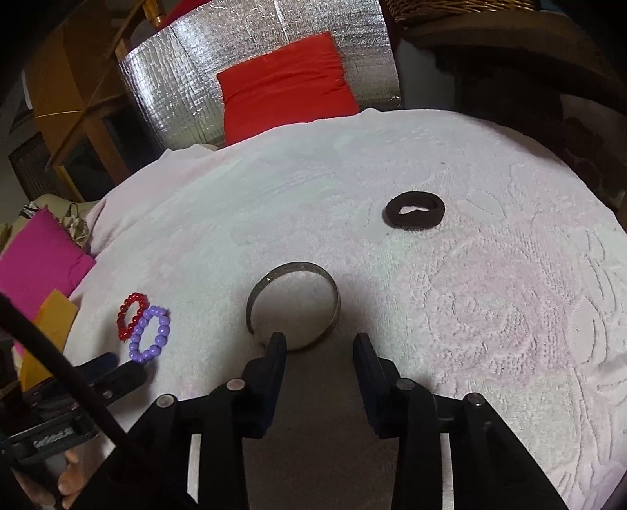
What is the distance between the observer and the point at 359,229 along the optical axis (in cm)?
18.5

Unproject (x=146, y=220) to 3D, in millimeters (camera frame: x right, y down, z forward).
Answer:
(-354, -117, 400)

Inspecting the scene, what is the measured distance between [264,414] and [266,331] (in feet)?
0.26

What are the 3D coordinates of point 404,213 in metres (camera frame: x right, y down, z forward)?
(0.066, -0.048, 0.171)

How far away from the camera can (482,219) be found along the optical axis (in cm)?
16.1

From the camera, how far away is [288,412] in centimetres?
11.1

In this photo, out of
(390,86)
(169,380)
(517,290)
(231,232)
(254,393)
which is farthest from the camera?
(390,86)

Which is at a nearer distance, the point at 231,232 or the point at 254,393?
the point at 254,393

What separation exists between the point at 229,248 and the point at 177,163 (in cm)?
42.5

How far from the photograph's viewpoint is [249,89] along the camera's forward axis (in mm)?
555

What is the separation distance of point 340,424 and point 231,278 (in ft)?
0.45

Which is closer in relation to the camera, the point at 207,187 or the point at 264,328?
the point at 264,328

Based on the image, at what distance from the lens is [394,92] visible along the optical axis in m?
0.64

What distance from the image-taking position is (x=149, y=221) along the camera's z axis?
387 millimetres

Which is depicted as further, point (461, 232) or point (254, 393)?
point (461, 232)

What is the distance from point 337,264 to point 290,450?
121 mm

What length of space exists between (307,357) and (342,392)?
0.03 metres

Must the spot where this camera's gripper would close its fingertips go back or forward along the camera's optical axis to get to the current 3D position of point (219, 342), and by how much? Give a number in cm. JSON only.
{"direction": "forward", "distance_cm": 2.1}

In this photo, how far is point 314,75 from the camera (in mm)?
516

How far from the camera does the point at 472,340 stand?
111 mm

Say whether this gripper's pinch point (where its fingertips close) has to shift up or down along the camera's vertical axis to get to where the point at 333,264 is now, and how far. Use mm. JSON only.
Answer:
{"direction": "up", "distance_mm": 45}

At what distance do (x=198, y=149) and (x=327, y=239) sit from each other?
1.761 feet

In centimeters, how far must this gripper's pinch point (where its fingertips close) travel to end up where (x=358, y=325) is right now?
2.5

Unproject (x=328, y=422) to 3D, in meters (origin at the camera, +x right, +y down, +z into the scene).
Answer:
(0.006, 0.072, 0.103)

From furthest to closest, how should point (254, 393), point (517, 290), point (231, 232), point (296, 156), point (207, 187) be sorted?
1. point (207, 187)
2. point (296, 156)
3. point (231, 232)
4. point (517, 290)
5. point (254, 393)

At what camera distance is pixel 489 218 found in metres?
0.16

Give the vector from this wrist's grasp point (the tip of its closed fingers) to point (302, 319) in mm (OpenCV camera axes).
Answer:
(-10, -10, 17)
